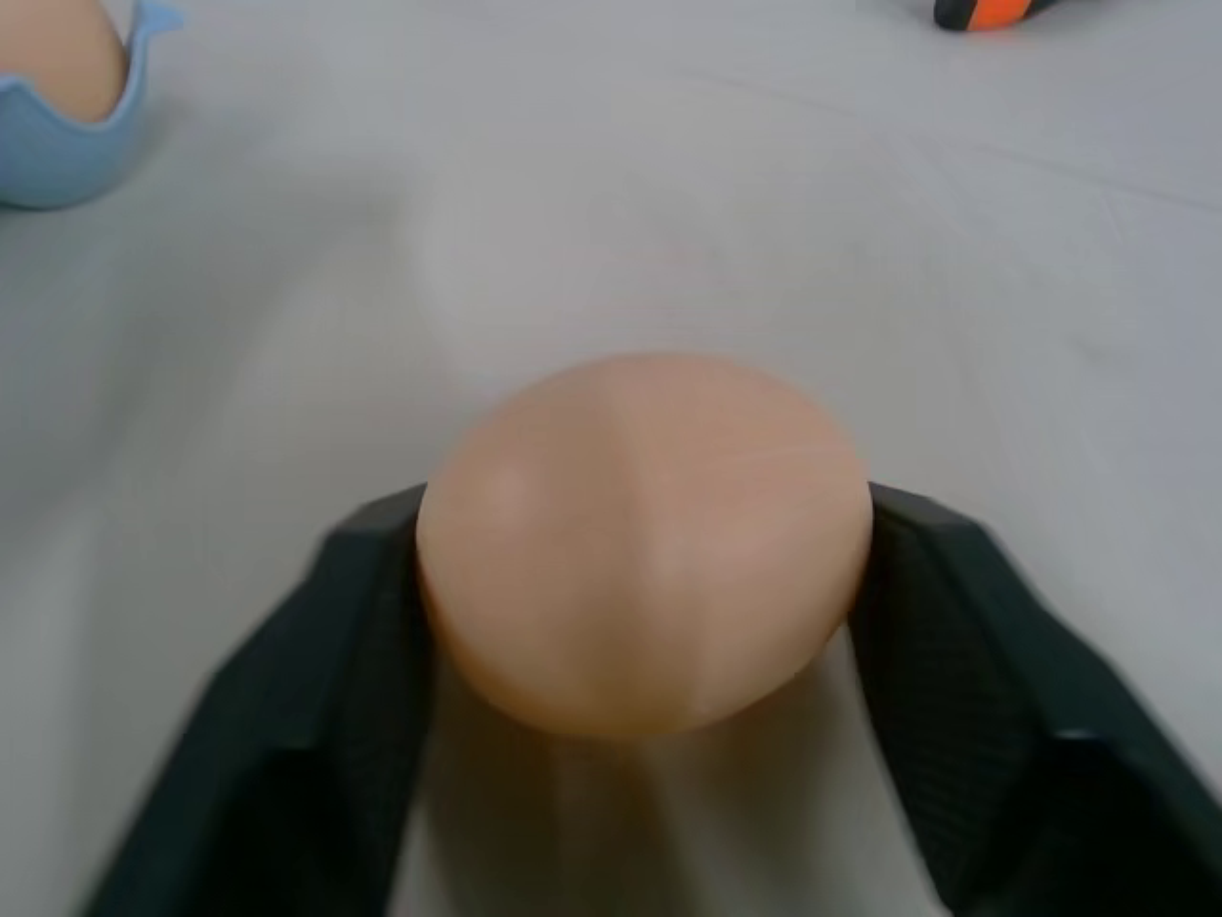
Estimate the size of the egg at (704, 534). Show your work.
True size ~ 4.9 cm
Edge pixels: (419, 578), (870, 510)
Size in the image = sqrt((870 - 419)**2 + (578 - 510)**2) = 456 px
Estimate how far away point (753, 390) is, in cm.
8.6
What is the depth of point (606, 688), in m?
0.07
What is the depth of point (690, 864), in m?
0.08
